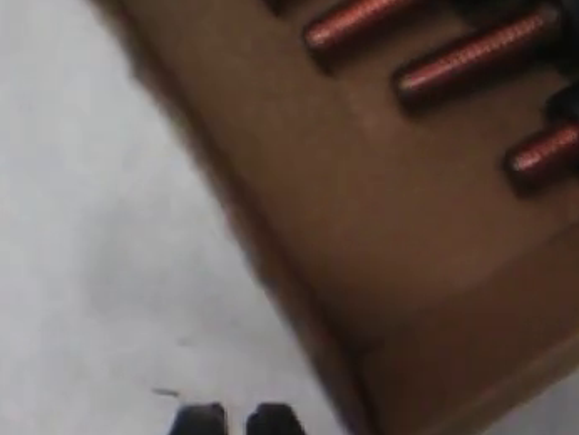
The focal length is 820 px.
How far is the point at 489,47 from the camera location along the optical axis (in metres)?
0.154

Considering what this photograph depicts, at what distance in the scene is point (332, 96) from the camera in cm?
16.0

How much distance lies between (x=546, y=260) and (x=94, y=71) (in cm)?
9.2

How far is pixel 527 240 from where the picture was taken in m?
0.163

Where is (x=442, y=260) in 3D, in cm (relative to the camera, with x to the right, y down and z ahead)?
(3.0, 0.8, 16.3)

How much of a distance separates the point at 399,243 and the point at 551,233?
2.9 centimetres

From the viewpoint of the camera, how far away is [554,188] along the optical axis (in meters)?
0.162

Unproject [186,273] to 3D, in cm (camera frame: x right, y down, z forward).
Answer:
(-2.0, 1.1, 15.7)

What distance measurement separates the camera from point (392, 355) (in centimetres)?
15.8

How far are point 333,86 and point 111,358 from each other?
0.068 m

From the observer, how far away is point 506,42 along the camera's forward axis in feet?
0.505

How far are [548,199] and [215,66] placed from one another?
0.069 metres

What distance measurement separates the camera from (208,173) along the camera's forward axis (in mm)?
156

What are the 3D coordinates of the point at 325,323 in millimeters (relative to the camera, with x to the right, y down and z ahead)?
(7, 21, 163)

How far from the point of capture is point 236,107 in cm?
16.0

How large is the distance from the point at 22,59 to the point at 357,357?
0.087 metres

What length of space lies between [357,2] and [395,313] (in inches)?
2.38

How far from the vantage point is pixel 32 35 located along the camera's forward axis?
15.1 cm
